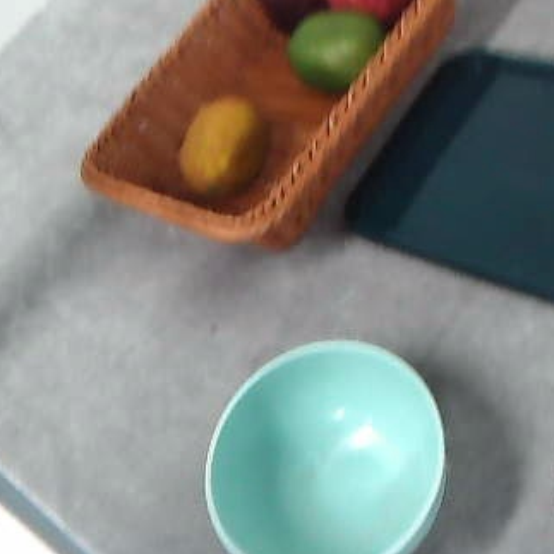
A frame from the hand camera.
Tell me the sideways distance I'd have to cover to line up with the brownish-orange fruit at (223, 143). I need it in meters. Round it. Left 0.04 meters.
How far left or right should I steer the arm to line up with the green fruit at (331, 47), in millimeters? Right 37 millimeters.
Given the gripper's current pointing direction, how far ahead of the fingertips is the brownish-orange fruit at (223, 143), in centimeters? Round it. 41 centimeters.
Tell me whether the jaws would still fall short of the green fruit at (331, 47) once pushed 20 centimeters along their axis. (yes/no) Yes.
